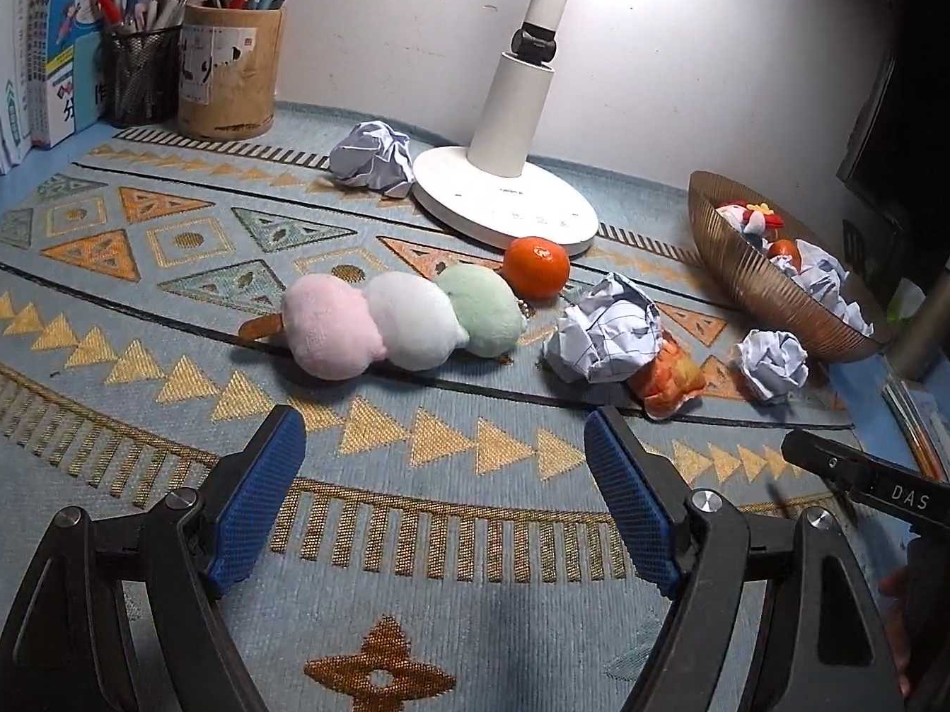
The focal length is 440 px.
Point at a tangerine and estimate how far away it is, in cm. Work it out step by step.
Location: (536, 266)
Opposite edges: (502, 263), (569, 275)
Span in pixels = √((569 − 502)² + (275 − 263)²) = 68 px
Actual span ≈ 4.0 cm
Depth = focal length × actual span ÷ span in pixels = 440 × 4.0 ÷ 68 = 25.9 cm
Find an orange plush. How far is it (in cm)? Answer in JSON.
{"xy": [669, 379], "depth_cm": 20.2}
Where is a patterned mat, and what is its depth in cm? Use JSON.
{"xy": [93, 389], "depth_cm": 13.6}
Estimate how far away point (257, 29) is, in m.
0.284
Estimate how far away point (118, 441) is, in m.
0.125
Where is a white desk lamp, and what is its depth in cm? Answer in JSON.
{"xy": [506, 191], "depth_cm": 33.5}
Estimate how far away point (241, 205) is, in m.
0.266
